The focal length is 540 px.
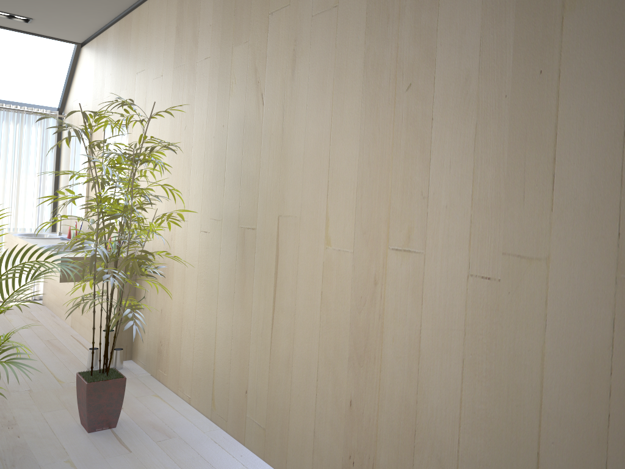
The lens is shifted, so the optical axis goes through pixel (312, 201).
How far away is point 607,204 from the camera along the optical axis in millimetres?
1393

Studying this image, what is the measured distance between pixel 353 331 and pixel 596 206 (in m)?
1.05

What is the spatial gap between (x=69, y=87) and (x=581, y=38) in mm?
5636

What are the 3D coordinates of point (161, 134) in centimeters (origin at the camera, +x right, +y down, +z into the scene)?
(-106, -48, 378)

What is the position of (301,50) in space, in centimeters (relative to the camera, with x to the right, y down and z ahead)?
(-5, -70, 250)

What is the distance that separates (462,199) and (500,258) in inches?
9.1

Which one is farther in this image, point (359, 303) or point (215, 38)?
point (215, 38)

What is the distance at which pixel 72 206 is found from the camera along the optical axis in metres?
5.47

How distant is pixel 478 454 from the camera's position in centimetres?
166

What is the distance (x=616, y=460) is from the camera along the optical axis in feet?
4.41

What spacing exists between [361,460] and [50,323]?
3.94 meters

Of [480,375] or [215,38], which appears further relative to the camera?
[215,38]

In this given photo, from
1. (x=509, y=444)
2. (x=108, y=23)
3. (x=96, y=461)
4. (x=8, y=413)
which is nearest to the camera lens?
(x=509, y=444)

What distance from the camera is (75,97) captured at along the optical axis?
18.7 ft

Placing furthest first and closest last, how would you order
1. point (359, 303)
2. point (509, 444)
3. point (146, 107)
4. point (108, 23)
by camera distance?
1. point (108, 23)
2. point (146, 107)
3. point (359, 303)
4. point (509, 444)

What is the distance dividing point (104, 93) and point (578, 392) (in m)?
4.58

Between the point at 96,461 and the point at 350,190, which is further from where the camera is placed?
the point at 96,461

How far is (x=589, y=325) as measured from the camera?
55.7 inches

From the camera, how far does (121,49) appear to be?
15.0 ft

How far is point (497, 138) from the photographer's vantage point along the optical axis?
1658 millimetres

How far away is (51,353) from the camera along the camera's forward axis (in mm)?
4065

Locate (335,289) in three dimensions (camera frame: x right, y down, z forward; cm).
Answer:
(10, 36, 222)

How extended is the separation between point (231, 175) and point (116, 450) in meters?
1.47
